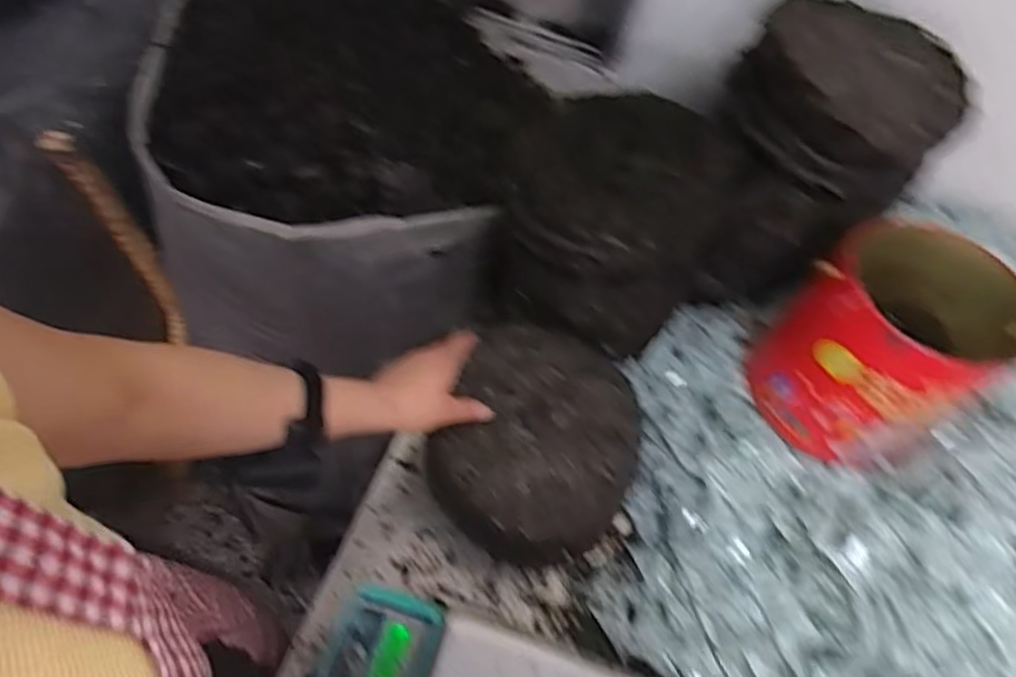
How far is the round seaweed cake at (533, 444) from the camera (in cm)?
64.4
